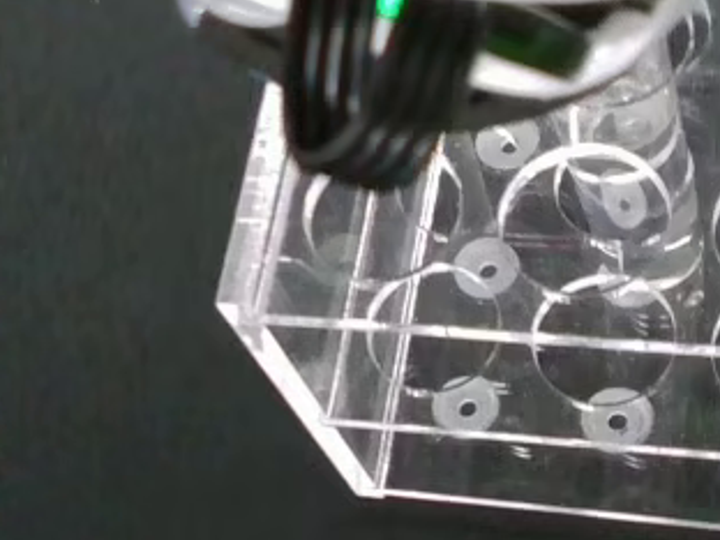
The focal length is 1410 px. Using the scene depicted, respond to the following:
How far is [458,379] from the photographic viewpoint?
0.760 ft

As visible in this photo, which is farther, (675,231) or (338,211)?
(675,231)

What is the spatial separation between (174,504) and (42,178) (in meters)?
0.07

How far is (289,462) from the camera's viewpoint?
0.771ft

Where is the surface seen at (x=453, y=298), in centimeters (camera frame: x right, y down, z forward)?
(1.6, 0.5, 23.8)

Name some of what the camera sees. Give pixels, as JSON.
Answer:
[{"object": "tube", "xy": [631, 174]}]

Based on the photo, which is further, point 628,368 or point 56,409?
point 56,409

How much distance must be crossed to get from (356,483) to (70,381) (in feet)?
0.19

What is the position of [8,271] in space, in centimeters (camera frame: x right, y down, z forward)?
(-6.6, 0.0, 26.4)

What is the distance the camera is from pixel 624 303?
0.760 ft

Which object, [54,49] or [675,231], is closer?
[675,231]

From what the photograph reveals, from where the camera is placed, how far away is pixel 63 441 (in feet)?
0.81

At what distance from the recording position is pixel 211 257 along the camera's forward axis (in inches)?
10.08

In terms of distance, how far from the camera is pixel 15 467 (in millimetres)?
246

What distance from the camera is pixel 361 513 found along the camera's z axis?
0.749 feet

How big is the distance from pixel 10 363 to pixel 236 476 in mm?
51

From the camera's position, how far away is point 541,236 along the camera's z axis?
23.9cm

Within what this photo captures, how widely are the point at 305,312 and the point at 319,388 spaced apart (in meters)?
0.02
